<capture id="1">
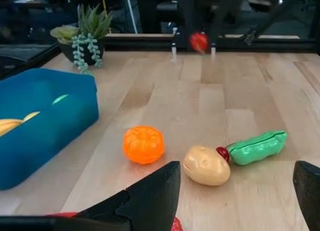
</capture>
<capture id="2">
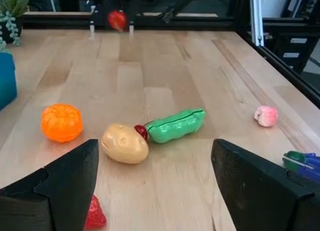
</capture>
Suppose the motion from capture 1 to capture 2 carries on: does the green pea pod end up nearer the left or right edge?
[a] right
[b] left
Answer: [b] left
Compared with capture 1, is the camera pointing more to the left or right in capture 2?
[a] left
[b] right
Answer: [b] right
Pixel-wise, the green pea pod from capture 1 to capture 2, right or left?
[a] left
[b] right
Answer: [a] left
